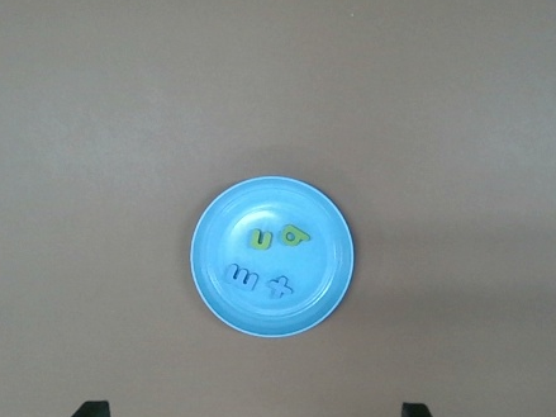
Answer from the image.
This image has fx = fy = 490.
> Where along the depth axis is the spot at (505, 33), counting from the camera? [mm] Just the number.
613
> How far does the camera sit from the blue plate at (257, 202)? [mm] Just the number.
616
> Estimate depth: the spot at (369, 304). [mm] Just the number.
629
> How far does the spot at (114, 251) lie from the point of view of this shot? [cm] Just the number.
62.7
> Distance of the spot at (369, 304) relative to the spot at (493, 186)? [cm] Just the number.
21.8
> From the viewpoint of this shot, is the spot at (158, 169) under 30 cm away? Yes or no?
No
